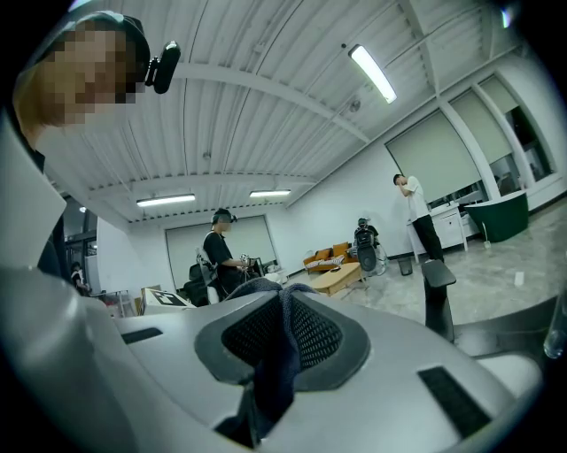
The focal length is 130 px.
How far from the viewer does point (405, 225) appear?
231.0 cm

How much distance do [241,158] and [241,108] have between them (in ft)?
3.449

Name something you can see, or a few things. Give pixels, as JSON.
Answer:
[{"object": "dark blue cloth", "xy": [267, 357]}]

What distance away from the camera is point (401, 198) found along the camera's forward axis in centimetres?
232.4

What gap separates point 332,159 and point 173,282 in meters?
5.727

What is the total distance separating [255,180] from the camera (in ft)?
9.718

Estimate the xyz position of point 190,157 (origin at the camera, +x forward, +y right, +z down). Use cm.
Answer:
(183.1, -156.7, -116.3)

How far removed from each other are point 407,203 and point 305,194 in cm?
309.4

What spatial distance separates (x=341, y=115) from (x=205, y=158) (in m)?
2.535

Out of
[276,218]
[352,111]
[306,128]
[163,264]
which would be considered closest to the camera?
[352,111]

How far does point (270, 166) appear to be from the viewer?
290.2cm

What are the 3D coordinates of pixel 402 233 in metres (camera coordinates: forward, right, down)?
(2.363, 2.575, 0.151)

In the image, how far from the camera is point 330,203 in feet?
12.540

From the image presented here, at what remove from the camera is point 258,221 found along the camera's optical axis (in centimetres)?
489.4

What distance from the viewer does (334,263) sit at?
3208 millimetres

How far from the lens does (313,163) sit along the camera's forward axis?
324.2cm

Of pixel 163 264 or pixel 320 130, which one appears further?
pixel 163 264

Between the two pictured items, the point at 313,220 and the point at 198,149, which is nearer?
the point at 198,149
